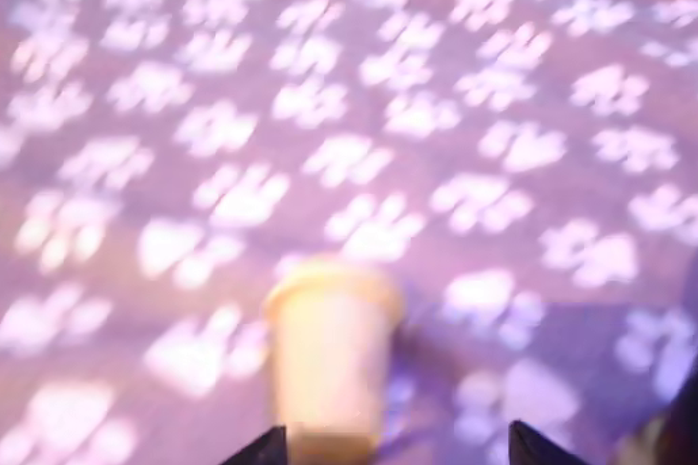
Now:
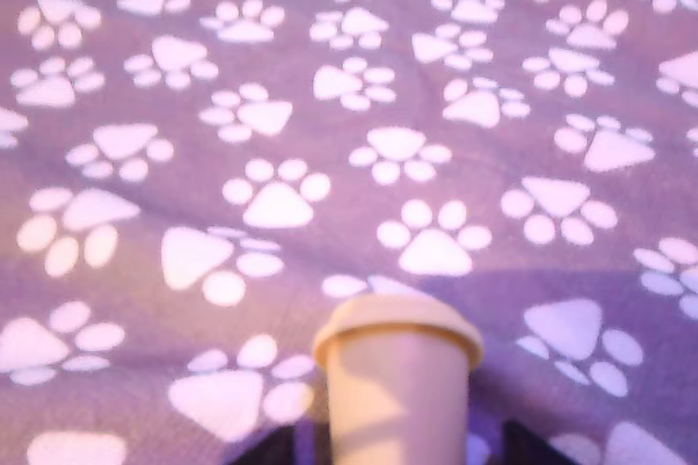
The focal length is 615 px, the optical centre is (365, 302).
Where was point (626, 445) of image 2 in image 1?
[522, 384]
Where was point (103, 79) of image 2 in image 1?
[90, 103]
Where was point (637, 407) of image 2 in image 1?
[534, 355]
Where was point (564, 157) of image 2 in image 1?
[487, 160]
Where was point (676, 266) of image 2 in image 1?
[576, 244]
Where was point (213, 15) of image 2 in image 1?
[185, 49]
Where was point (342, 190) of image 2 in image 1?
[297, 190]
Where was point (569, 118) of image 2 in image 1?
[494, 127]
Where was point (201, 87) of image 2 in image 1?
[176, 109]
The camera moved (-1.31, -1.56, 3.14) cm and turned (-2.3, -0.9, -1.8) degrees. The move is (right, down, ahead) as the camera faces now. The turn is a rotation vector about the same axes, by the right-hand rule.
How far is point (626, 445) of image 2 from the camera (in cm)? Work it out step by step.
Same point in image 1: (522, 384)
Lens distortion: small
Without the rotation = (522, 384) rotated by (2.3, 0.9, 1.8) degrees = (529, 364)
Shift in x = 529 - 626 = -97 px
Pixels from centre = 529 - 365 = 164 px
Depth = (focal length × move right - pixels from centre × move ahead) / shift = (615 × (-1.31) - 164 × 3.14) / (-97) = (-805.65 - 514.96) / (-97) = -1320.61 / (-97) = 13.6 cm
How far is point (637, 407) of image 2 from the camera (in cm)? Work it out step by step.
Same point in image 1: (534, 355)
Lens distortion: small
Without the rotation = (534, 355) rotated by (2.3, 0.9, 1.8) degrees = (543, 336)
Shift in x = 543 - 637 = -94 px
Pixels from centre = 543 - 365 = 178 px
Depth = (focal length × move right - pixels from centre × move ahead) / shift = (615 × (-1.31) - 178 × 3.14) / (-94) = (-805.65 - 558.92) / (-94) = -1364.57 / (-94) = 14.5 cm
